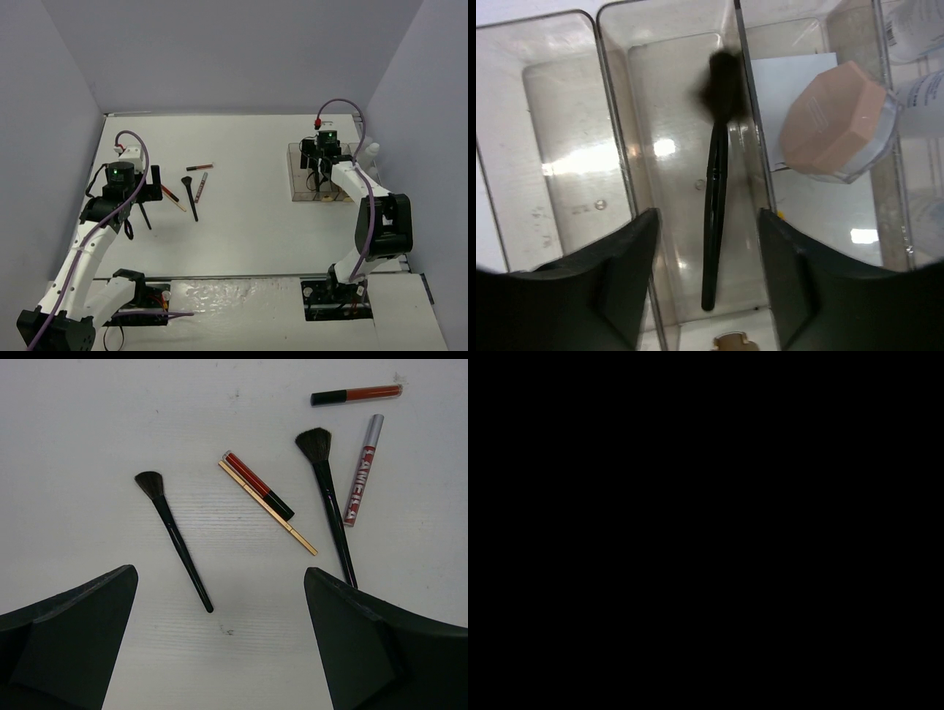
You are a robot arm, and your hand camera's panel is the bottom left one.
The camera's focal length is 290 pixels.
<question>How far must I translate sideways so my jaws align with the small brush at (175,545)? Answer in centimetres.</question>
<answer>Left by 5.6 centimeters.</answer>
<question>How far should I advance the hand so its fingertips are level with the small brush at (175,545)? Answer in centimetres.</question>
<answer>Approx. 11.4 centimeters.</answer>
<question>What's the distance between the gripper's fingertips and the longer brush at (330,516)? Answer in centimetres.</question>
<answer>Approx. 21.0 centimeters.</answer>
